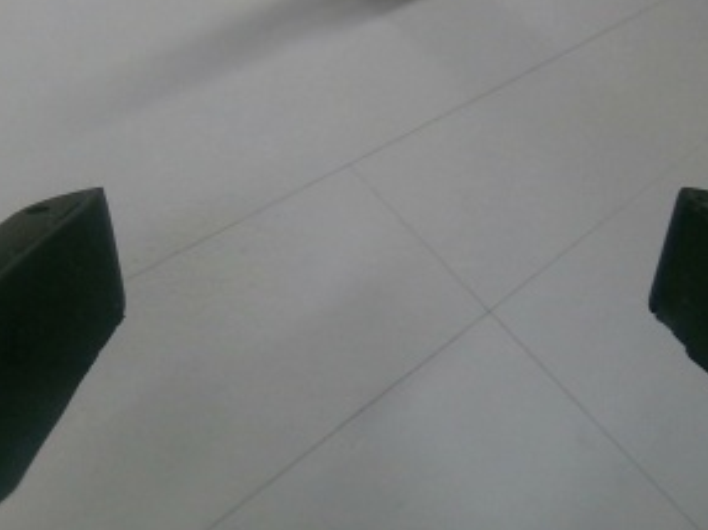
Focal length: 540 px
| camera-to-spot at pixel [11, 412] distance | 6 cm |
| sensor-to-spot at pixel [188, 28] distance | 29 cm |
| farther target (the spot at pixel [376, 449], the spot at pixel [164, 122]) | the spot at pixel [164, 122] |
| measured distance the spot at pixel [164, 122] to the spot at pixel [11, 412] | 21 cm |
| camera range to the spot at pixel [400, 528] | 17 cm |
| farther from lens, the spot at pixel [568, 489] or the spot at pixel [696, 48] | the spot at pixel [696, 48] |
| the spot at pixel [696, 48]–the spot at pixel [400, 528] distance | 34 cm |
